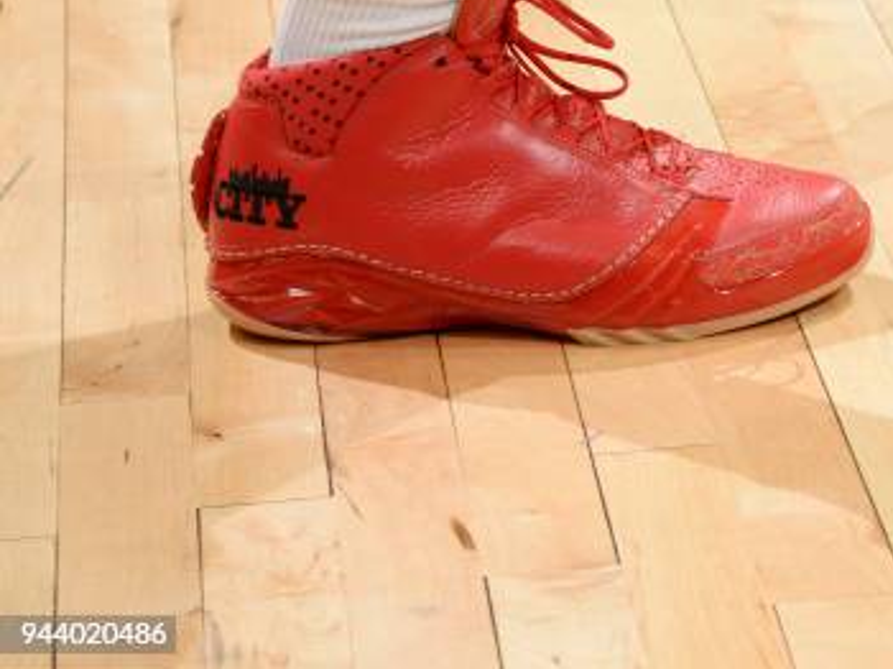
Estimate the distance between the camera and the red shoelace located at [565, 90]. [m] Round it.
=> 2.0 metres
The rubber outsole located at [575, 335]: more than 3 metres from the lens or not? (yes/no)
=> no
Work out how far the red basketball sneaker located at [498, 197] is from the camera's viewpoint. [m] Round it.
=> 1.8 metres
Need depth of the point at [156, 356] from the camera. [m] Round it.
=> 1.8 metres
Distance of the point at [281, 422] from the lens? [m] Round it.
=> 1.8 metres
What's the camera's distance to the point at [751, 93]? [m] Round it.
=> 2.1 metres
